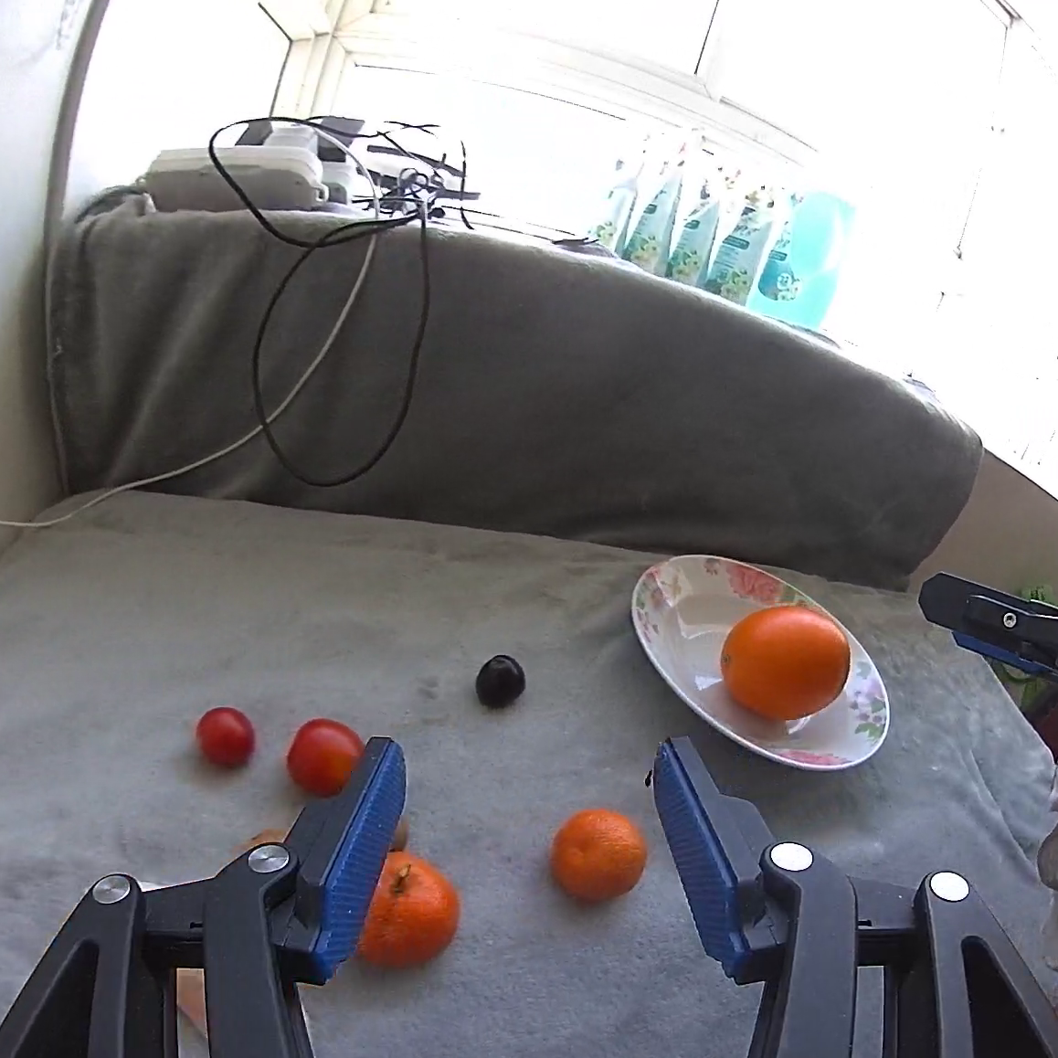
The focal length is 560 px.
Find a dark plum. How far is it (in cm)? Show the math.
Position in the image: (501, 680)
Edges: (479, 703), (519, 663)
Size in pixels = sqrt((519 - 479)^2 + (703 - 663)^2) = 57 px
Actual size ≈ 2.7 cm
Depth = focal length * actual size / size in pixels = 560 * 2.7 / 57 = 26.5 cm
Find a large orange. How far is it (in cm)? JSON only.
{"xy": [786, 661], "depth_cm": 26.4}
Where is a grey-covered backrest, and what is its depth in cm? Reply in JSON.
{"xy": [542, 381], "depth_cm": 34.9}
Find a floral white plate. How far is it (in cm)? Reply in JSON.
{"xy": [670, 628], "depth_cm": 33.2}
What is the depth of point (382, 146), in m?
0.655
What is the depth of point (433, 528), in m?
0.372
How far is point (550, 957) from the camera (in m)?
0.176
